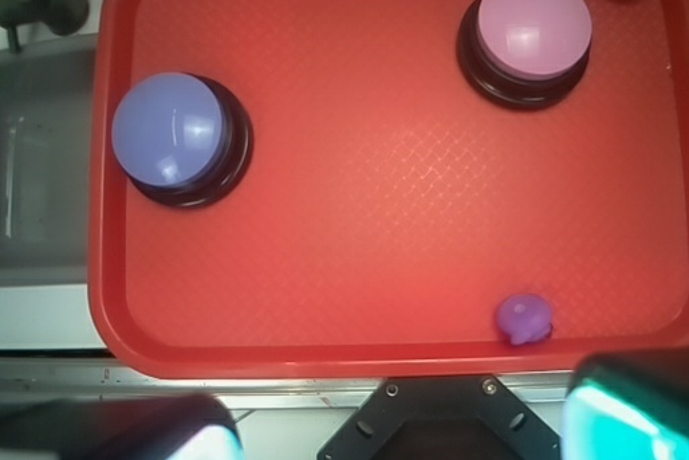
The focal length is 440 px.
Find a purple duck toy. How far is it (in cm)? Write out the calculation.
Location: (526, 314)
Opposite edges: (498, 323), (551, 314)
Size in the image = √((551 - 498)² + (323 - 314)²) = 54 px
Physical size ≈ 3.3 cm
Distance = focal length · physical size / size in the image = 440 · 3.3 / 54 = 26.9 cm
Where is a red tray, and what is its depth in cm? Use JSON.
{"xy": [400, 203], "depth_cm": 29.3}
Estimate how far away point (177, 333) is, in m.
0.287
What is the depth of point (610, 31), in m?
0.300
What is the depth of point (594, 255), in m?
0.292
